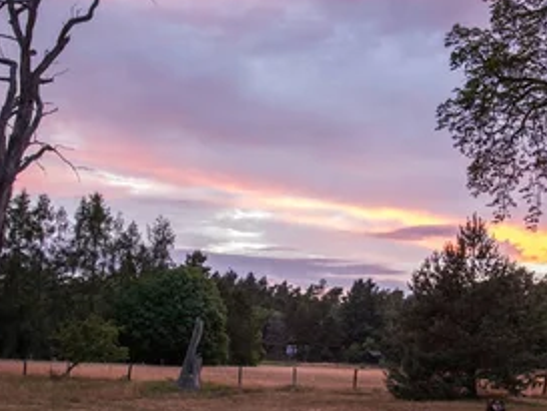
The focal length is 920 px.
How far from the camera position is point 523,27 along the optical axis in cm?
2328

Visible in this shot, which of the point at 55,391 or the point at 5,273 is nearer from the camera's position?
the point at 55,391

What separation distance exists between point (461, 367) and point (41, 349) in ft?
163

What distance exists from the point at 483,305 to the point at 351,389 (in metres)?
7.04

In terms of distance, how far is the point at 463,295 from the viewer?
28.5 meters

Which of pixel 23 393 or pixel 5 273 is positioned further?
pixel 5 273

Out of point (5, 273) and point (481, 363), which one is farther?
point (5, 273)

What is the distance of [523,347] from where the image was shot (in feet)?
92.3

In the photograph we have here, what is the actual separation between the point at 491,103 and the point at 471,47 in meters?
1.55

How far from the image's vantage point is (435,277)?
94.9 ft

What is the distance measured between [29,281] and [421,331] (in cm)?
5219

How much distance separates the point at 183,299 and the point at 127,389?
40193mm

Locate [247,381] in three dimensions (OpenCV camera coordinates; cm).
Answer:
(-102, 711, 3738)

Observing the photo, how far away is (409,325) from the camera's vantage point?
2898 cm

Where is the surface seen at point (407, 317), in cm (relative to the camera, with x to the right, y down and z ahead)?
(425, 355, 2895)

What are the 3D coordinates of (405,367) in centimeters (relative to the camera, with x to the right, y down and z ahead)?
(413, 507, 2857)

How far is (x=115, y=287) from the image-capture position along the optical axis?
78.3 m

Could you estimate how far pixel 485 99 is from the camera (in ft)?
77.6

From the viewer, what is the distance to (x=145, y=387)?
27933 mm

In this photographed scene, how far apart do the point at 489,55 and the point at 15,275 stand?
56960 mm

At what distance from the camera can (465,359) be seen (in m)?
28.0
